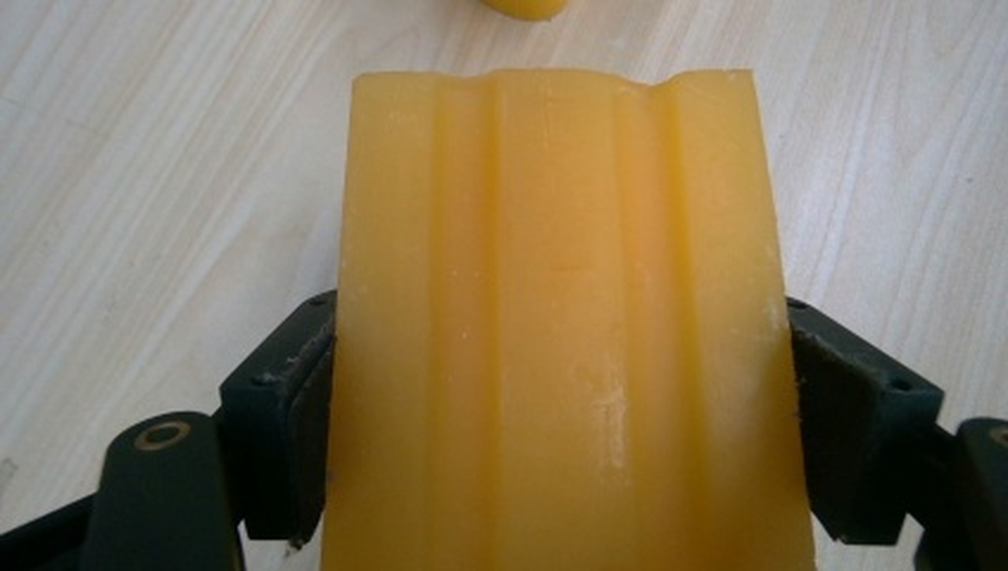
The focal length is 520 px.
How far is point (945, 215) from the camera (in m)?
0.16
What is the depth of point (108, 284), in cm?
16.9
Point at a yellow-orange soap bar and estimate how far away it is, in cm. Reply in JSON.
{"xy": [564, 398], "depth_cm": 7.4}
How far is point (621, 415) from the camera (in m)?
0.07
